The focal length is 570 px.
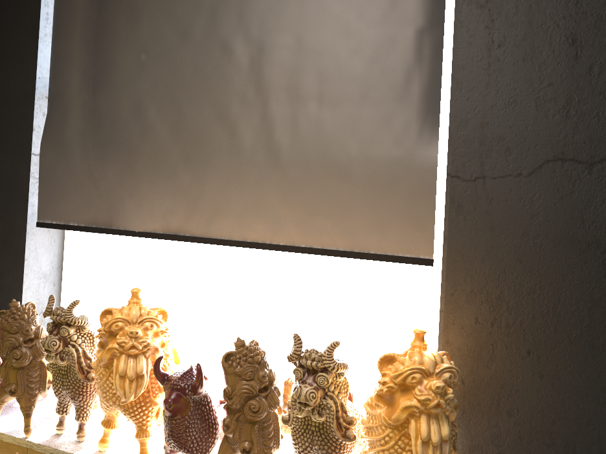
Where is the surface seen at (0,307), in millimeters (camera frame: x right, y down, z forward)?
(-1716, 453, 3299)

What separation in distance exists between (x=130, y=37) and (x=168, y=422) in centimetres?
189

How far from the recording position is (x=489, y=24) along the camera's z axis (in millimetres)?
2021

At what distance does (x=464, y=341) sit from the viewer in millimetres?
2106

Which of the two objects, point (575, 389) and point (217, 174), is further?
point (217, 174)

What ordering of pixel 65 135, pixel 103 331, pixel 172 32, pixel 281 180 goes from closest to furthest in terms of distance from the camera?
pixel 103 331
pixel 281 180
pixel 172 32
pixel 65 135

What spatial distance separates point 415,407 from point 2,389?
174cm

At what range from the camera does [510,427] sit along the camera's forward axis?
2.06 m

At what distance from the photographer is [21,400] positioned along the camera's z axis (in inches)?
93.7

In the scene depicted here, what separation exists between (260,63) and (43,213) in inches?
59.4

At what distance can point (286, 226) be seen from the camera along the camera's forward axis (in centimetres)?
260

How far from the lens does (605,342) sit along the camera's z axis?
1932 mm

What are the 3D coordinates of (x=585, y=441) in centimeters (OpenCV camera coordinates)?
(94, 71, 197)

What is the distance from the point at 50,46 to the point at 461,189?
2496mm

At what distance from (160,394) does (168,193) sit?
101 cm

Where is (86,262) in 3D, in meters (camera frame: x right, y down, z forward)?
(-1.60, 0.26, 4.26)

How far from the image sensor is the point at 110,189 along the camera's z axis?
9.79 ft

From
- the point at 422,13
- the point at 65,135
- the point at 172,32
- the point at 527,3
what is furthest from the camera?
the point at 65,135

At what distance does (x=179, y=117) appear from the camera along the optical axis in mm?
2795

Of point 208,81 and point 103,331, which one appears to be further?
point 208,81

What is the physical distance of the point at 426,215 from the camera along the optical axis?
2353mm

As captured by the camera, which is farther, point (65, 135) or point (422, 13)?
point (65, 135)

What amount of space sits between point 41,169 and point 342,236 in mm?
1778
